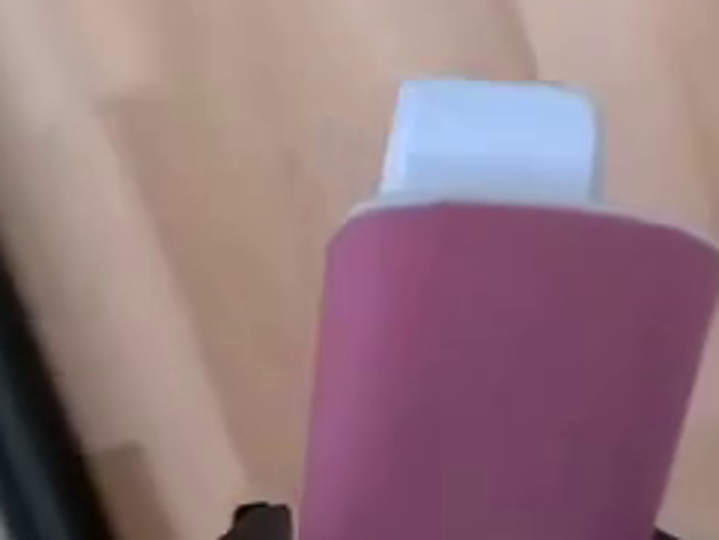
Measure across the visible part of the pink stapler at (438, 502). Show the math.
Physical size ≈ 2.9 cm
Edge pixels: (304, 488), (654, 526)
Size in pixels = √((654 − 304)² + (526 − 488)²) = 352 px
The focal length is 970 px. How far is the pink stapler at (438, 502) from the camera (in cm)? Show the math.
Distance from the camera = focal length × physical size / size in pixels = 970 × 2.9 / 352 = 8.0 cm
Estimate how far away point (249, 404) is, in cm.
21.8
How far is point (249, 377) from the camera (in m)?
0.217
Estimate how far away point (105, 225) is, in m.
0.217
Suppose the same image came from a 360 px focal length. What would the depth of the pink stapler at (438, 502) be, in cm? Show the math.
Distance from the camera = focal length × physical size / size in pixels = 360 × 2.9 / 352 = 3.0 cm
